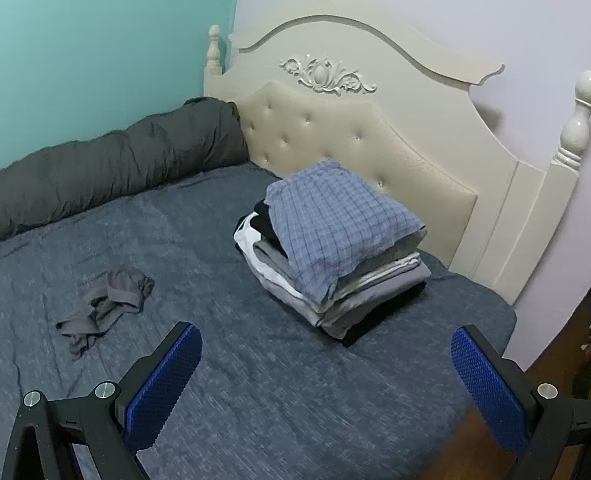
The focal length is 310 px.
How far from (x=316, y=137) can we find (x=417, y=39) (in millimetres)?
410

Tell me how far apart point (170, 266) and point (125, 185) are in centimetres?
41.5

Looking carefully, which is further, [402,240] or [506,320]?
[506,320]

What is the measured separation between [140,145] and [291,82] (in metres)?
0.55

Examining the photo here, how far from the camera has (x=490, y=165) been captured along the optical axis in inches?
21.21

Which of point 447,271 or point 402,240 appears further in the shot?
point 447,271

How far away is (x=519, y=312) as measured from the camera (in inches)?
24.63

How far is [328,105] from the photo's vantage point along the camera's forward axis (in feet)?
2.58

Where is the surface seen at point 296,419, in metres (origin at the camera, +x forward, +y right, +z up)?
(0.412, -0.004, -0.274)

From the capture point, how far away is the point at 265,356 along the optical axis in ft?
1.69

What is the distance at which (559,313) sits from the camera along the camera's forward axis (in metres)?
0.54

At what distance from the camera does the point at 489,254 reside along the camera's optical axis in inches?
23.91

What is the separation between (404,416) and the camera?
1.318 feet

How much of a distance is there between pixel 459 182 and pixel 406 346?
1.236 feet

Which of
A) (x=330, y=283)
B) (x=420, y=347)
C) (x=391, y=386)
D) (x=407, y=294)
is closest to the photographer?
(x=330, y=283)

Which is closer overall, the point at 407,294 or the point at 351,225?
the point at 351,225

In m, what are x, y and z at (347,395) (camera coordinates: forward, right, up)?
(0.444, 0.078, -0.251)

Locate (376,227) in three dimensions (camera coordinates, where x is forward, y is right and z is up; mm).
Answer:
(436, 118, 18)

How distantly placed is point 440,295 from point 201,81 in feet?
4.09

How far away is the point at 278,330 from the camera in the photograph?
1.858 feet

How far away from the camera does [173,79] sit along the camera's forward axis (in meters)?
1.10

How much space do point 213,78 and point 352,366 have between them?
122.7cm

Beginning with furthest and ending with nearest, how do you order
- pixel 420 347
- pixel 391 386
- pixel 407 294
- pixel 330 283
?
pixel 407 294 → pixel 420 347 → pixel 391 386 → pixel 330 283
